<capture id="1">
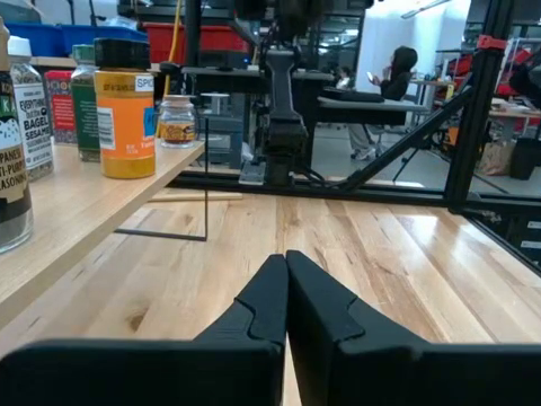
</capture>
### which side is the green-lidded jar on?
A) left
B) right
A

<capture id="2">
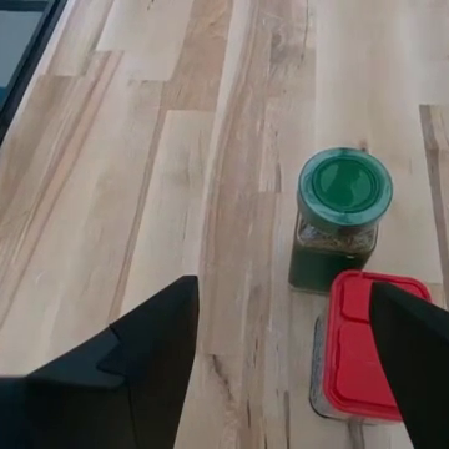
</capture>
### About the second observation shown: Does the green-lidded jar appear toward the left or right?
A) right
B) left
A

